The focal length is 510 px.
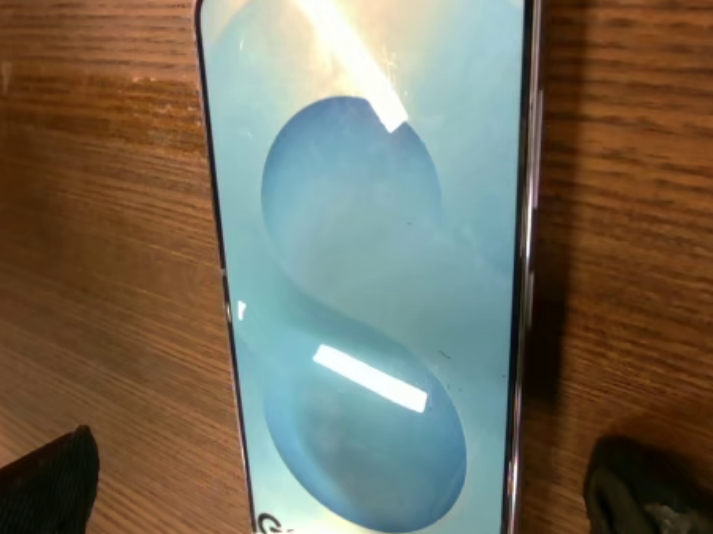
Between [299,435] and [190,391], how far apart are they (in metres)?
0.04

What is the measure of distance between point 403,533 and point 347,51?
10.0 centimetres

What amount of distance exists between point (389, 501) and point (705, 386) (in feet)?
0.21

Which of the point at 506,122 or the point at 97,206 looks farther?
the point at 97,206

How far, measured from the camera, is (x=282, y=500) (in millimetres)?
130

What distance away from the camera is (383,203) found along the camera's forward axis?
0.309ft

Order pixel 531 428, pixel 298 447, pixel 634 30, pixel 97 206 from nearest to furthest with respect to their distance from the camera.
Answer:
pixel 634 30
pixel 531 428
pixel 298 447
pixel 97 206

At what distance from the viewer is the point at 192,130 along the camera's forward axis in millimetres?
124

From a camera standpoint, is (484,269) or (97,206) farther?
(97,206)

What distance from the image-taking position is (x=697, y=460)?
8.9 centimetres

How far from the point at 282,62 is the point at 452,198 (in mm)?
41

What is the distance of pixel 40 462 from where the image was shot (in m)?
0.08

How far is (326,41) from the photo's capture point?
0.09 meters

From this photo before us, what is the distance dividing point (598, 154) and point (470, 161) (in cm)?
2.1

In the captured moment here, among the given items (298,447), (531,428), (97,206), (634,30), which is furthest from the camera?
(97,206)

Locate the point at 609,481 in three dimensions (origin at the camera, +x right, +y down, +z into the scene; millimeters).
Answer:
(44, 37, 89)

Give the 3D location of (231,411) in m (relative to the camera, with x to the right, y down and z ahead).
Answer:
(-0.035, 0.040, 0.142)

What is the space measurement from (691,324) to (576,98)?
4.1 cm

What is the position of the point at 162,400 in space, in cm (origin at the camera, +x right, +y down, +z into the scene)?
(-6.0, 4.1, 15.6)

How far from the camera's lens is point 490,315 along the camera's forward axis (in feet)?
0.30

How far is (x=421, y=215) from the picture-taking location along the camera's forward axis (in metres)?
0.09

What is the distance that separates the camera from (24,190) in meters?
0.16

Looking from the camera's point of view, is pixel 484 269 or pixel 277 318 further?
pixel 277 318
